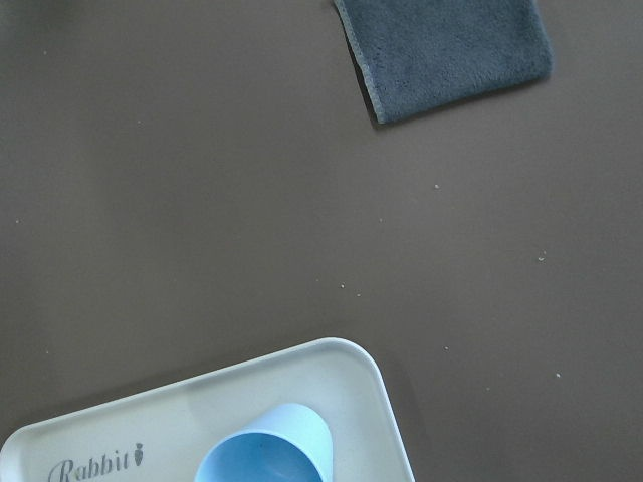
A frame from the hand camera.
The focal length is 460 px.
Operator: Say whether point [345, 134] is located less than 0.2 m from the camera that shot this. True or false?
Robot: False.
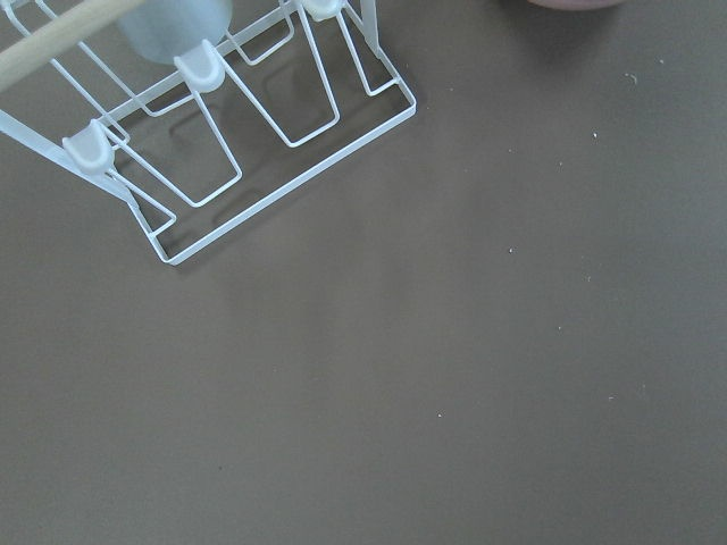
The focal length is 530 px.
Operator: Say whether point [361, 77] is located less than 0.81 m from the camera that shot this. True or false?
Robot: True.
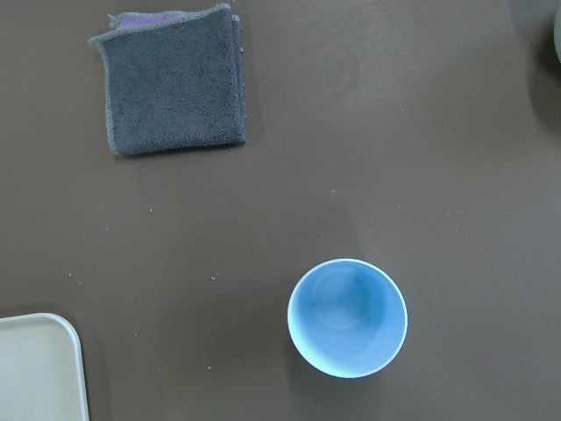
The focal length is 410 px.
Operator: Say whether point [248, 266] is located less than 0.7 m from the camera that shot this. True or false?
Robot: True.
